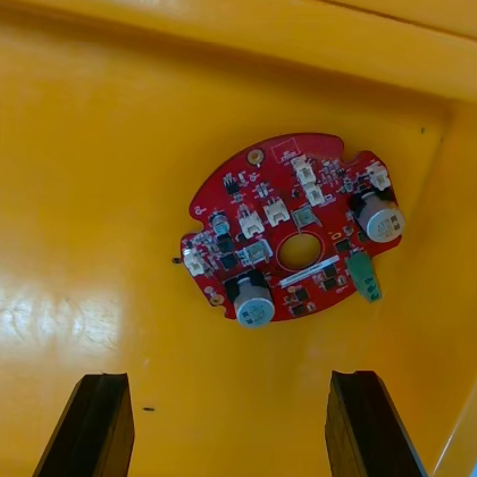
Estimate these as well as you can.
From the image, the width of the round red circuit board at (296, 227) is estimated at 8.8 cm.
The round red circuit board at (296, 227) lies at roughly 18.4 cm from the camera.
